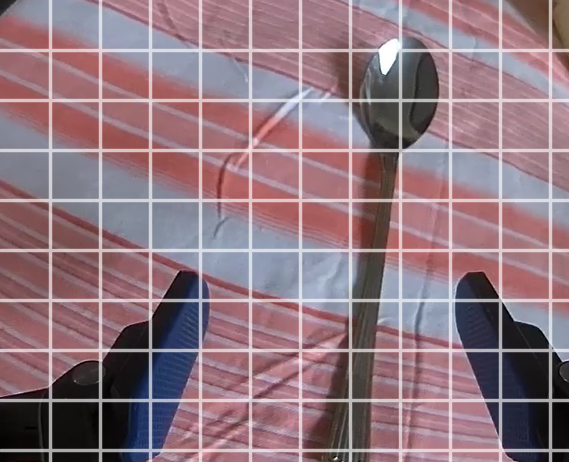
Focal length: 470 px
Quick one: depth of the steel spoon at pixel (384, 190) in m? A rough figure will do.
About 0.19 m from the camera.
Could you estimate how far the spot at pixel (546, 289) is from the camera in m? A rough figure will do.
Maybe 0.19 m.
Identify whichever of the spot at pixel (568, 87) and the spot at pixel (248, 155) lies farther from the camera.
The spot at pixel (568, 87) sits farther back.
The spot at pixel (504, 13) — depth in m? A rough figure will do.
Approximately 0.31 m.
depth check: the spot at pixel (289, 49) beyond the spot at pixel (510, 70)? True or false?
False.
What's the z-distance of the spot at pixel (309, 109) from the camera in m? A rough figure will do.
The spot at pixel (309, 109) sits about 0.21 m away.
